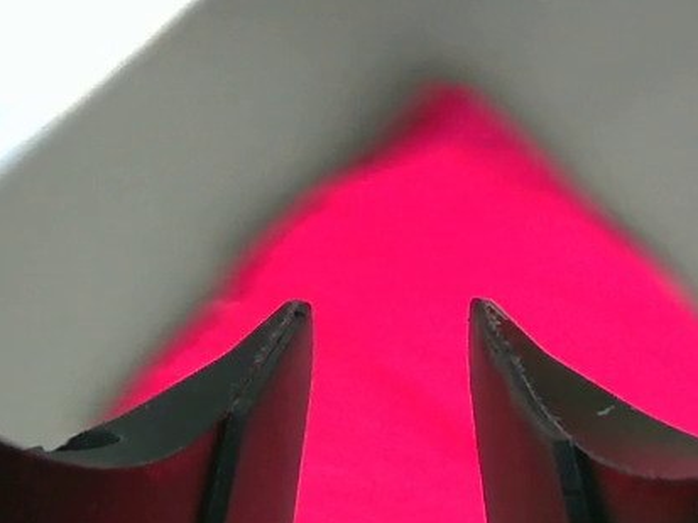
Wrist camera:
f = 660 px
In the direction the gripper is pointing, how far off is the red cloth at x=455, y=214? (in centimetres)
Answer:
Approximately 8.9 cm.
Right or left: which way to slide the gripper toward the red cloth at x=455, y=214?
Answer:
Right for the red cloth at x=455, y=214.
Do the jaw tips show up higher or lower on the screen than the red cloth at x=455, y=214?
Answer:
The jaw tips are lower in the 2D image.
